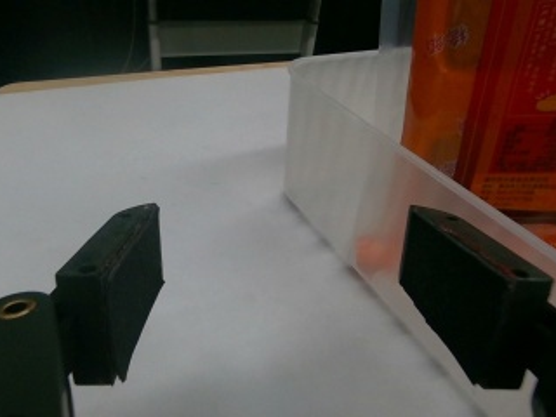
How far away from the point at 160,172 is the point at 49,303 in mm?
225

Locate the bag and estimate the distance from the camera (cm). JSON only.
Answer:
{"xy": [522, 105], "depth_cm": 19.8}

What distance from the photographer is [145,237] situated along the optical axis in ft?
0.278

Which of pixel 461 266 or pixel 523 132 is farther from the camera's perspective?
pixel 523 132

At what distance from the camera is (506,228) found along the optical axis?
11.4cm

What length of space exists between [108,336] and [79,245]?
0.171m

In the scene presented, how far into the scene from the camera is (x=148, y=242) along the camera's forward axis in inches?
3.41

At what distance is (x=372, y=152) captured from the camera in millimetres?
183

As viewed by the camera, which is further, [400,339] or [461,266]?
[400,339]

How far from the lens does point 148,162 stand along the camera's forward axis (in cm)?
28.6

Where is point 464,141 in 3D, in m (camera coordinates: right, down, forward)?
(0.098, -0.035, 0.207)

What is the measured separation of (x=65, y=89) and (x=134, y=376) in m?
0.319

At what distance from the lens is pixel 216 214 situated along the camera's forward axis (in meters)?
0.251

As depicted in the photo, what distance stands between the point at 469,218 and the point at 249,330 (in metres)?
0.113

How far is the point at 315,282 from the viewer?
0.720ft

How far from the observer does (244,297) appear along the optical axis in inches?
8.03

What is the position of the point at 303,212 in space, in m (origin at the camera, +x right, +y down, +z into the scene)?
(0.016, 0.003, 0.256)

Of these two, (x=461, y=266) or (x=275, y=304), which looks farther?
(x=275, y=304)
